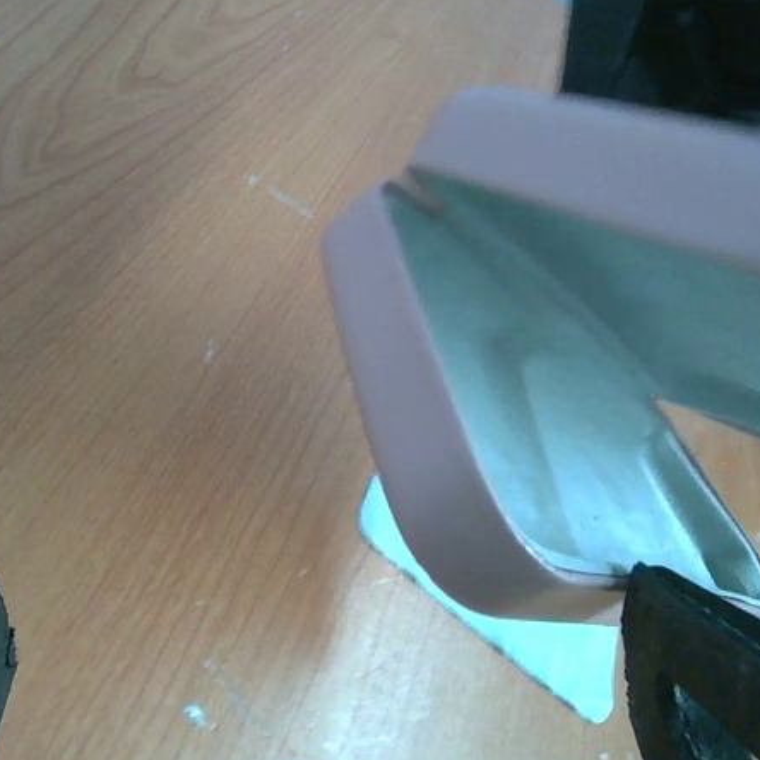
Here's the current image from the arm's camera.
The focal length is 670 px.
**How far is the light blue cloth seen at 567,656 from where the fingertips are (centimetres)?**
22

**lateral/vertical alignment correction for the pink oblong case seen at 617,204
Use centimetres.**
right: 3, up: 6

